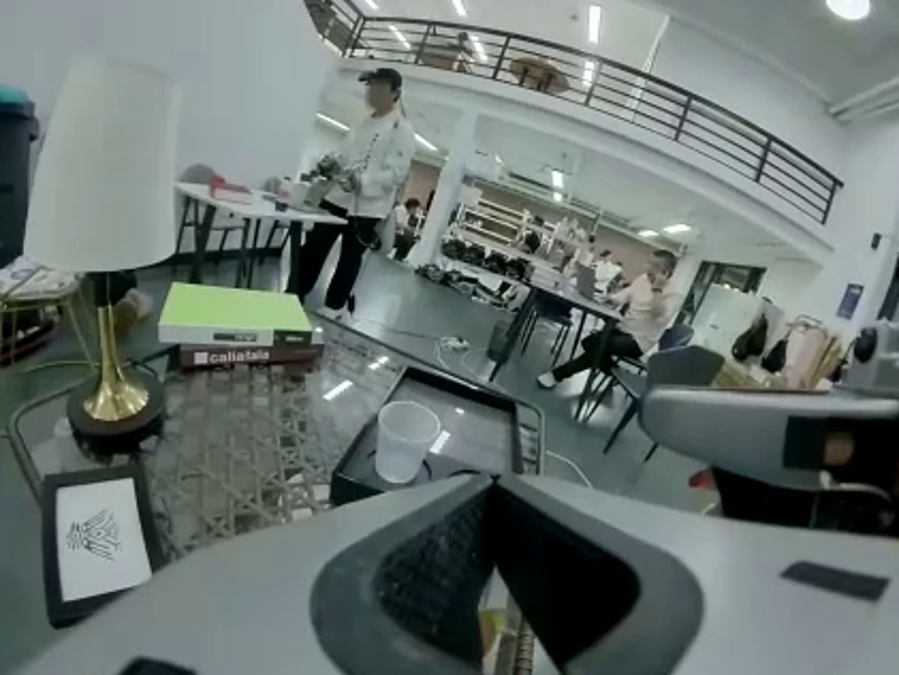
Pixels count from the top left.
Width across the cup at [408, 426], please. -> 5.4 cm or so.
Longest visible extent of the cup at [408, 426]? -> 9.3 cm end to end.
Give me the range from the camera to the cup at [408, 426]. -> It's about 36.1 cm away.
